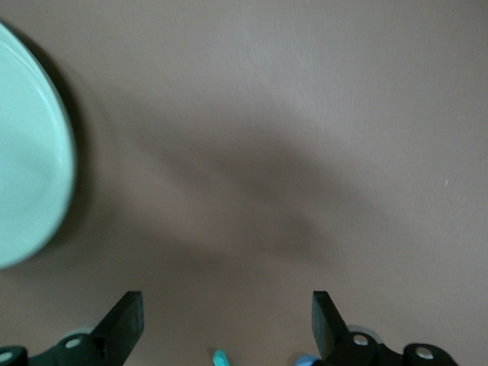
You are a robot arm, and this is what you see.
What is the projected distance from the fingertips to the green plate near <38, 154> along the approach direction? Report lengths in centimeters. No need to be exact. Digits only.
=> 7
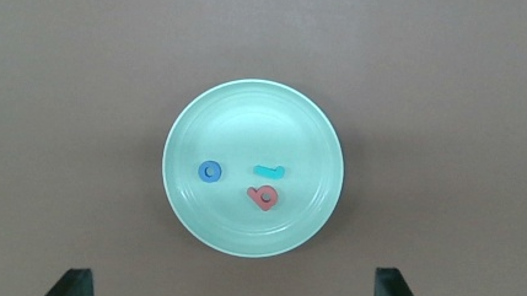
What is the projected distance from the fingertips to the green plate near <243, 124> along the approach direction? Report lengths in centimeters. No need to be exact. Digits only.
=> 37
